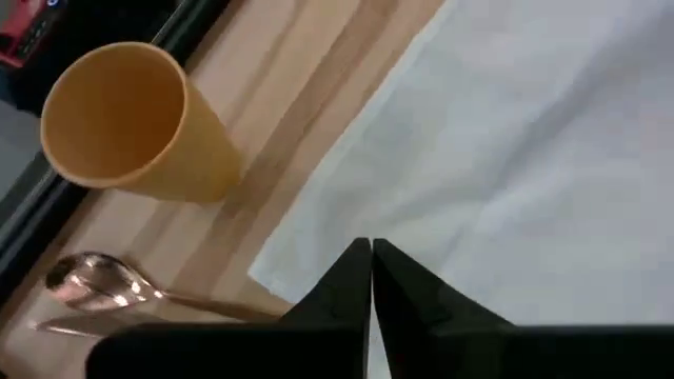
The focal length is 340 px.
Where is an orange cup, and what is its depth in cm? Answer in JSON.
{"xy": [134, 138], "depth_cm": 21.9}
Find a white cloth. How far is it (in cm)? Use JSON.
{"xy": [497, 164], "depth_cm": 25.0}
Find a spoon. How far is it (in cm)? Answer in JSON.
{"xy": [95, 283], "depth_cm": 23.1}
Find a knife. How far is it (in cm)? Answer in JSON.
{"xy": [97, 324], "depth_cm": 25.0}
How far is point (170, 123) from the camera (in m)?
0.232
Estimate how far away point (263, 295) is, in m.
0.246
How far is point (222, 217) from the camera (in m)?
0.262
